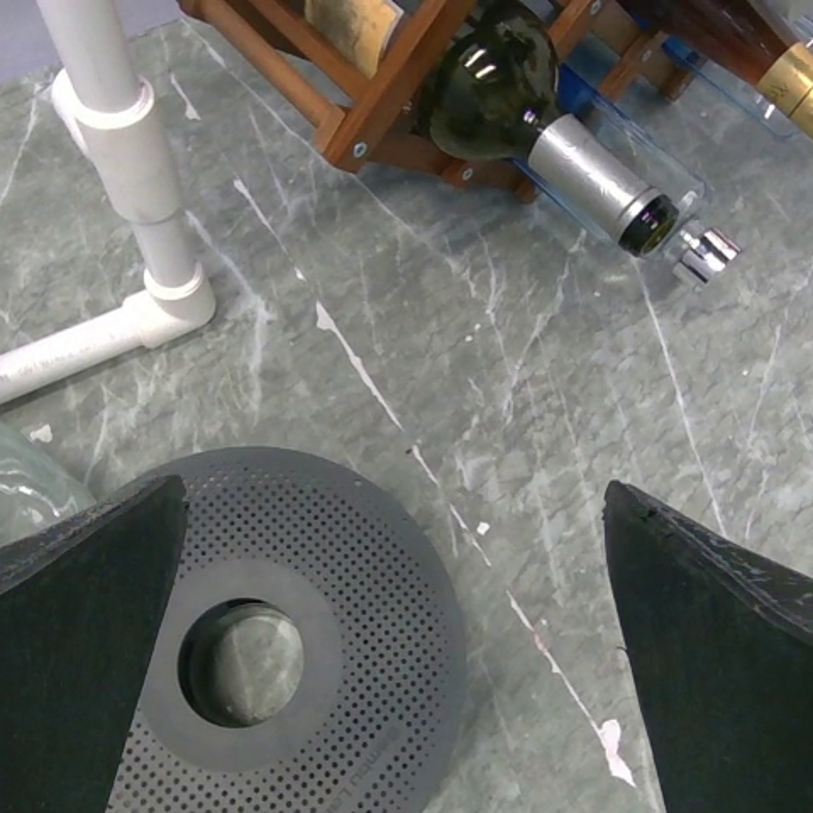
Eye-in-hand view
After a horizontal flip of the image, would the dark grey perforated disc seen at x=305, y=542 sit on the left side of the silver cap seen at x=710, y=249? no
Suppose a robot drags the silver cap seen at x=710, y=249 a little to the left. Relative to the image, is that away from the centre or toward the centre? toward the centre
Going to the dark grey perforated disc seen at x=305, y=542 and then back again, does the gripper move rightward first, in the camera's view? no
